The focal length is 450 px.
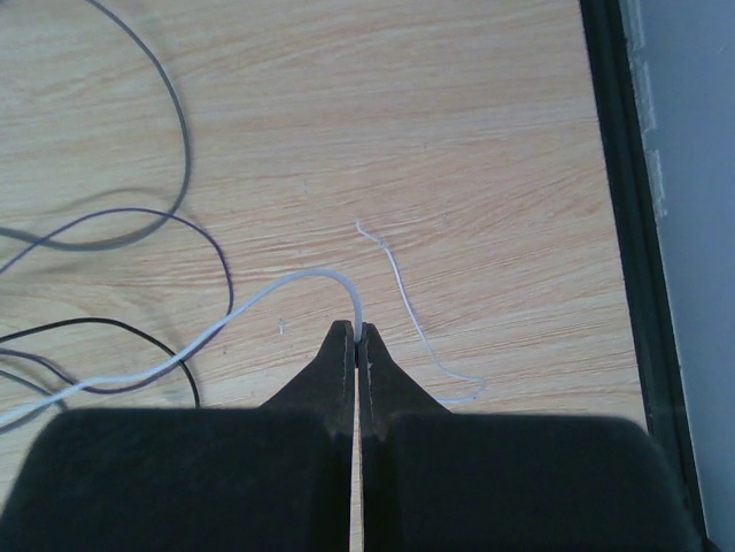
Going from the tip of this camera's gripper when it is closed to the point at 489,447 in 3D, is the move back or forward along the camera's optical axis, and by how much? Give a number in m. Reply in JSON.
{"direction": "back", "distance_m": 0.117}

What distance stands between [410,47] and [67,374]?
0.28 metres

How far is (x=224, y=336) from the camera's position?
0.883 feet

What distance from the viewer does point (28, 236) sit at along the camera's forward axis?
247 millimetres

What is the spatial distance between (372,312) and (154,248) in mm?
135

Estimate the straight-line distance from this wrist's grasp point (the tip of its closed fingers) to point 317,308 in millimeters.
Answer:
132

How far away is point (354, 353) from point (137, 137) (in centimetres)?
21.8

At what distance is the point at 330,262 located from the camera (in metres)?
0.28

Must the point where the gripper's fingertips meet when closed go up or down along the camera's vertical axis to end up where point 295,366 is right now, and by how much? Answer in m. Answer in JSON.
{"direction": "down", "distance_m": 0.036}

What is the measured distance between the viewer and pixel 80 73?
246 millimetres

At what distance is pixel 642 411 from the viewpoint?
1.061ft

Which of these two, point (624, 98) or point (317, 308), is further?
point (624, 98)

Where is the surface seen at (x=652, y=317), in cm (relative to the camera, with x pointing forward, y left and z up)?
(35.4, -21.9, -3.1)

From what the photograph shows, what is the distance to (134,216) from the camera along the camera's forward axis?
0.26 m

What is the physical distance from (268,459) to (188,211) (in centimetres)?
25.7

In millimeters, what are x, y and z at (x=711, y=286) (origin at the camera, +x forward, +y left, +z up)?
(328, -246, -6)

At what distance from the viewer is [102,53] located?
24.8 cm

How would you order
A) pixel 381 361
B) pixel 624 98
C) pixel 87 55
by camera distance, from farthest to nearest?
1. pixel 624 98
2. pixel 87 55
3. pixel 381 361

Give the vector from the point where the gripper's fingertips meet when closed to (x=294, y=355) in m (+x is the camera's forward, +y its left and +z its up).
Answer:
(0.128, 0.044, -0.030)

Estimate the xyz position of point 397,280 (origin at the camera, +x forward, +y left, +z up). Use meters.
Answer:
(0.285, -0.014, -0.001)

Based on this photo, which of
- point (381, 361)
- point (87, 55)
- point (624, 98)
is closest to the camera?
point (381, 361)

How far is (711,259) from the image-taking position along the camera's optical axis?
1.061ft

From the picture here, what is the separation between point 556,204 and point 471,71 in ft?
0.34

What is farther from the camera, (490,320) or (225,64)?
(490,320)

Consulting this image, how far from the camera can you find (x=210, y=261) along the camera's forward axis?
0.27 metres

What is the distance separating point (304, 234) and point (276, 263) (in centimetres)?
2.5

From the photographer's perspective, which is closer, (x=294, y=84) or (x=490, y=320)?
(x=294, y=84)
